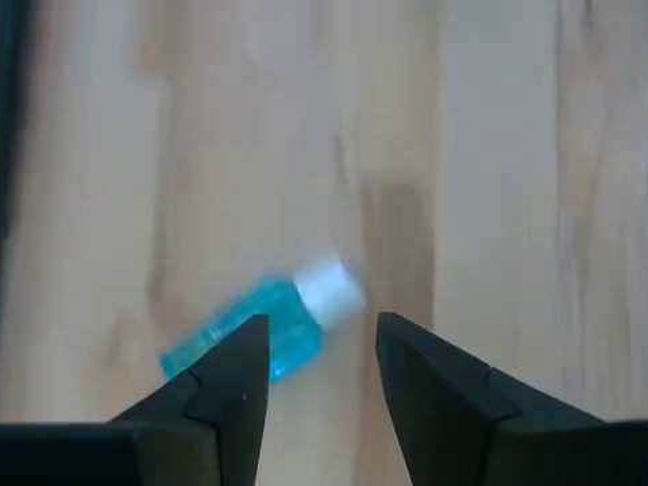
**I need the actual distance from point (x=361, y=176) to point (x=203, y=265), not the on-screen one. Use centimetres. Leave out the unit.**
8.2

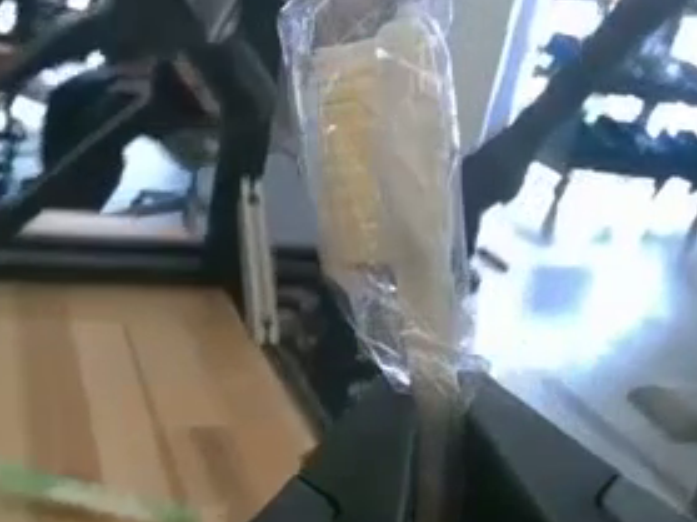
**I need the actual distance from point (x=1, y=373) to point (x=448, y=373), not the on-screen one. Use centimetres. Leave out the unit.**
52.0

